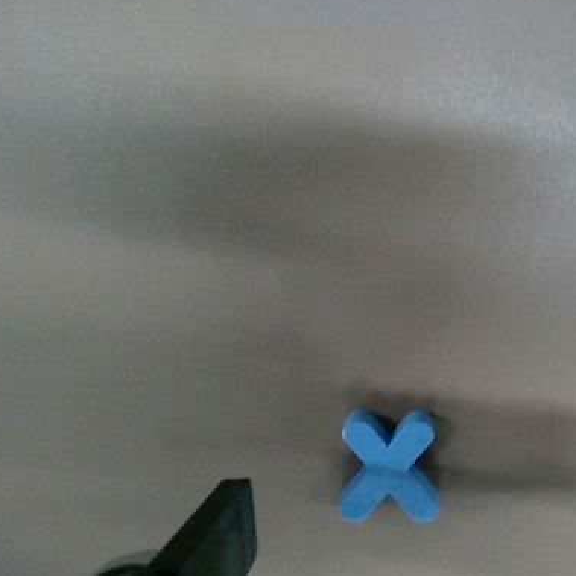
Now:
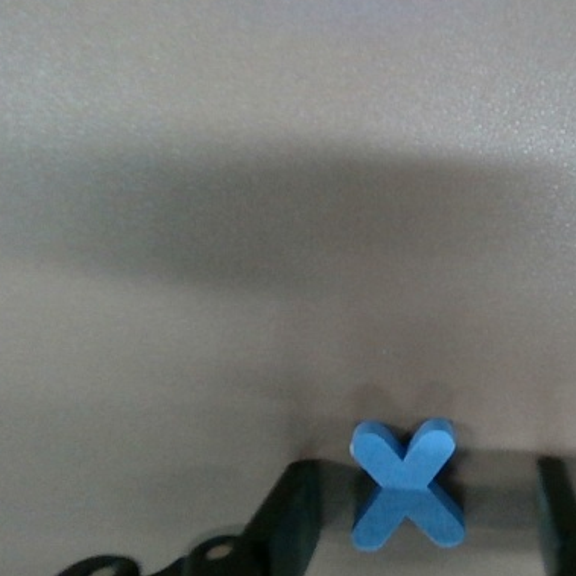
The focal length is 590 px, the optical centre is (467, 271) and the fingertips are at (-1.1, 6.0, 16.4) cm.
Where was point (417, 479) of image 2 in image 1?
[399, 463]
